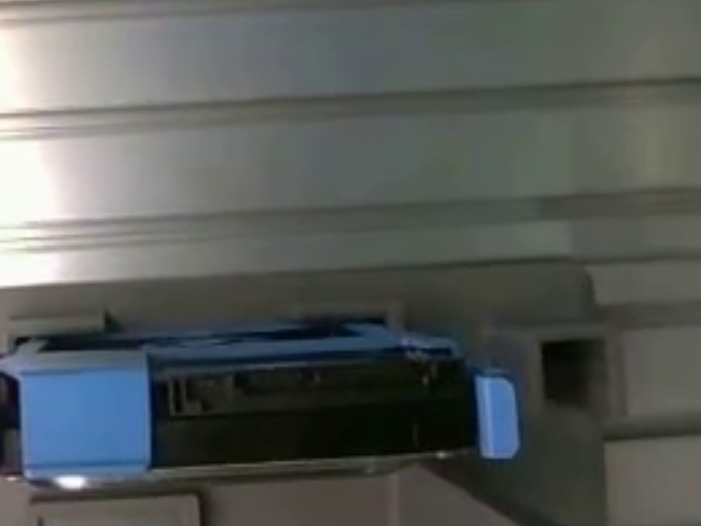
What distance is point x=567, y=106 from the camera at? No need to be exact.
39 centimeters, roughly.

Let me check the distance from point x=227, y=103 to point x=602, y=268. No need to be exact.
Close to 14 centimeters.

Which would the camera see as farther away: point x=475, y=370 or point x=314, y=160?
It's point x=314, y=160.

Distance between point x=314, y=160 and point x=567, y=106 please
No need to be exact.
They're about 9 centimeters apart.

Now find how far point x=519, y=319 is from point x=637, y=90. No need to be exact.
Approximately 9 centimeters.

Estimate the camera's range to point x=637, y=90. No need to be exact.
Its depth is about 40 centimeters.

How far away does point x=227, y=103 sit from the point where this was shot? No need to be exact.
Approximately 37 centimeters.

please estimate depth for point x=519, y=319
No need to be exact.
Depth: 39 centimeters.

